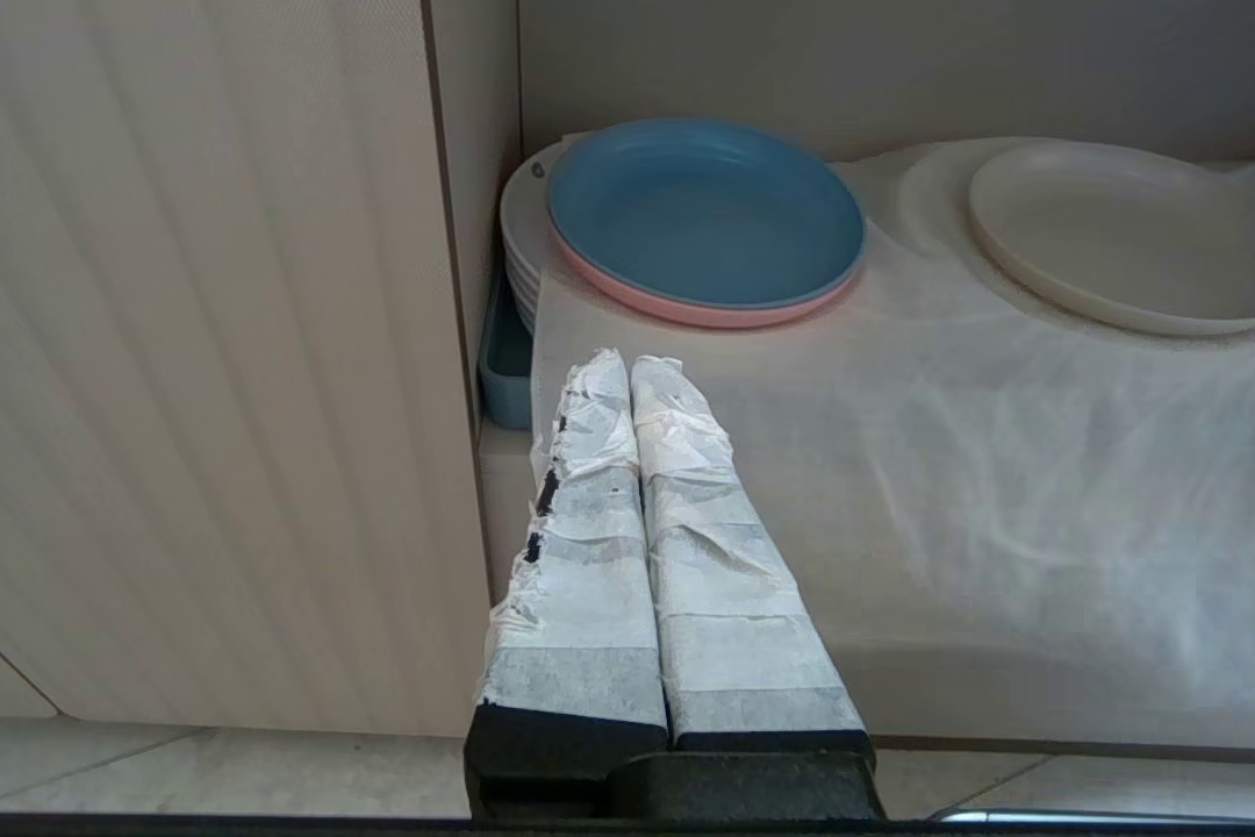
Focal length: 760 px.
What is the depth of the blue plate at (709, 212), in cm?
44.8
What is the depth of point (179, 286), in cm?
32.5
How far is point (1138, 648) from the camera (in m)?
0.50
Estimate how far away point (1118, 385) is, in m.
0.40
